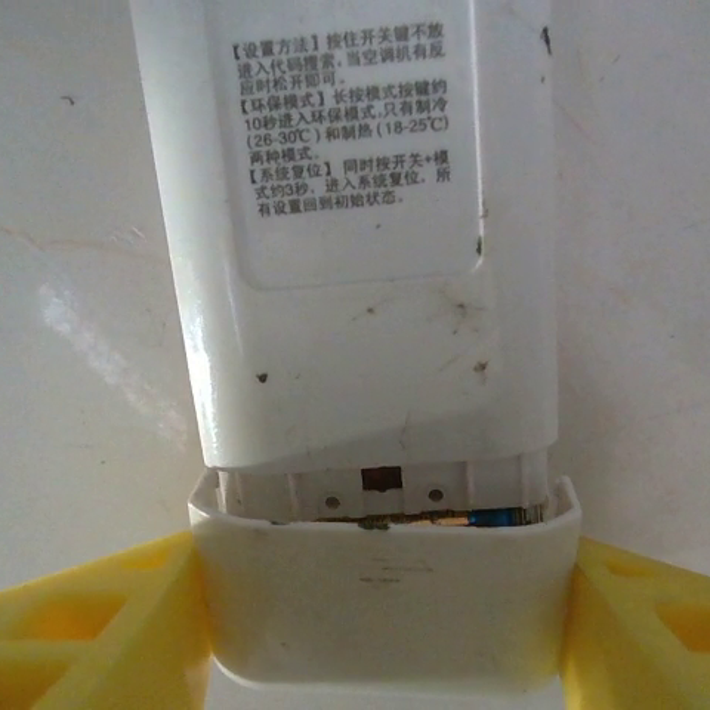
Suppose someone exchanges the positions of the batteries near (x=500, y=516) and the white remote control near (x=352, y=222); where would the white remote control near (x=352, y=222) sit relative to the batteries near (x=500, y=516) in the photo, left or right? right
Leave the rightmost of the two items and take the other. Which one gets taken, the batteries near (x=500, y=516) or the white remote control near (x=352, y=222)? the white remote control
